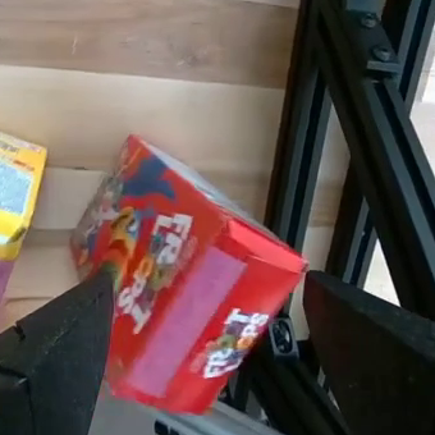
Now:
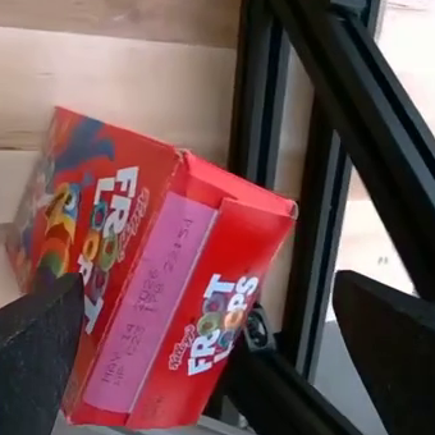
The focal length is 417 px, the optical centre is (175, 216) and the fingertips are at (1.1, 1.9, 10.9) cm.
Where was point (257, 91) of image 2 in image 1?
[300, 131]
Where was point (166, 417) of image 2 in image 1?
[184, 405]
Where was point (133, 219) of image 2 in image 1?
[182, 257]
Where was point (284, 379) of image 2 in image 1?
[300, 382]
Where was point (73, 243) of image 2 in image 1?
[131, 259]
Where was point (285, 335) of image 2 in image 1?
[308, 344]
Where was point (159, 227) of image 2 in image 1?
[200, 268]
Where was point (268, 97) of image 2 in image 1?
[308, 139]
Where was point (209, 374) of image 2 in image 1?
[219, 379]
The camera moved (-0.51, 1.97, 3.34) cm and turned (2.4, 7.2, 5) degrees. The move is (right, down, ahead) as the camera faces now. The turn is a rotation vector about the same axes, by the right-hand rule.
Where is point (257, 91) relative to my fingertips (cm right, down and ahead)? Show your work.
In image 1: (300, 131)
Lens distortion: small
With the camera's turn undone = (300, 131) rotated by (-2.4, -7.2, -5) degrees = (237, 143)
Parallax in y = 143 - 91 = 52 px
Pixels from centre = 143 - 216 = -73 px
Depth = (focal length · move down - pixels from centre · move ahead) / parallax = (417 · 1.97 - (-73) · 3.34) / 52 = (821.49 - (-243.82)) / 52 = 1065.31 / 52 = 20.5 cm
Right of the camera = (x - centre x) · depth / focal length = (257 - 175) · 20.5 / 417 = 4.0 cm
Down from the camera = (y - centre y) · depth / focal length = (91 - 216) · 20.5 / 417 = -6.1 cm
Offset = (right, down, depth) - fingertips = (4.0, -6.1, 20.5) - (1.1, 1.9, 10.9) = (2.9, -8.0, 9.6) cm
Would closing now pinch that exact spot? no
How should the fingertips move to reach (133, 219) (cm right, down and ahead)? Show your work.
In image 1: (182, 257)
Lens distortion: small
With the camera's turn undone = (182, 257) rotated by (-2.4, -7.2, -5) degrees = (134, 277)
Parallax in y = 277 - 219 = 58 px
Pixels from centre = 277 - 216 = 61 px
Depth = (focal length · move down - pixels from centre · move ahead) / parallax = (417 · 1.97 - 61 · 3.34) / 58 = (821.49 - 203.74) / 58 = 617.75 / 58 = 10.7 cm
Right of the camera = (x - centre x) · depth / focal length = (133 - 175) · 10.7 / 417 = -1.1 cm
Down from the camera = (y - centre y) · depth / focal length = (219 - 216) · 10.7 / 417 = 0.1 cm
Offset = (right, down, depth) - fingertips = (-1.1, 0.1, 10.7) - (1.1, 1.9, 10.9) = (-2.2, -1.8, -0.2) cm
Would closing now pinch that exact spot? maybe
